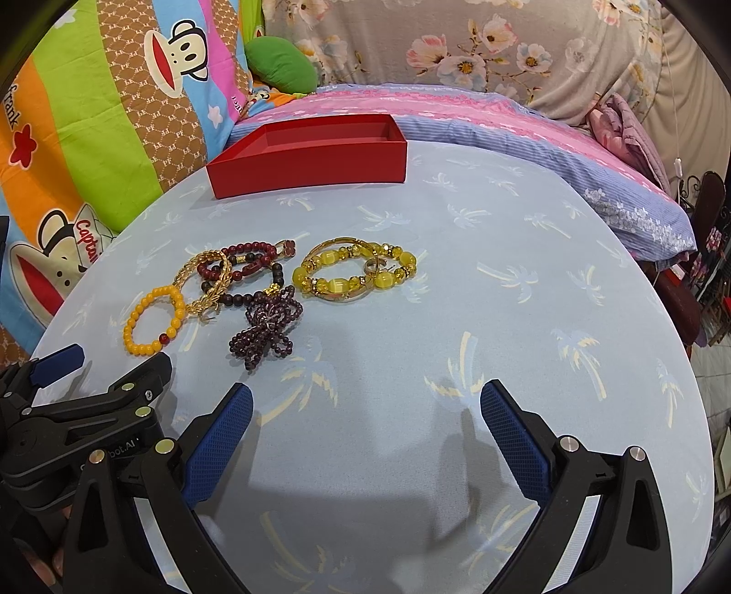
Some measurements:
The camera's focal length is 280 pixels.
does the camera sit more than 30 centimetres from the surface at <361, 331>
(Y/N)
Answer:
N
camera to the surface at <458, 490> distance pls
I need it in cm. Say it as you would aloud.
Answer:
ten centimetres
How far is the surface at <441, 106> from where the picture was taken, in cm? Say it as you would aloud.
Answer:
sixty-four centimetres
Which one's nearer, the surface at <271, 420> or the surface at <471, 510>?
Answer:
the surface at <471, 510>
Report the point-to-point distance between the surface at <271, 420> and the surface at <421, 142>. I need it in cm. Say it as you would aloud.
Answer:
forty-nine centimetres
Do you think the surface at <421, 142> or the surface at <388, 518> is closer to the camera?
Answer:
the surface at <388, 518>
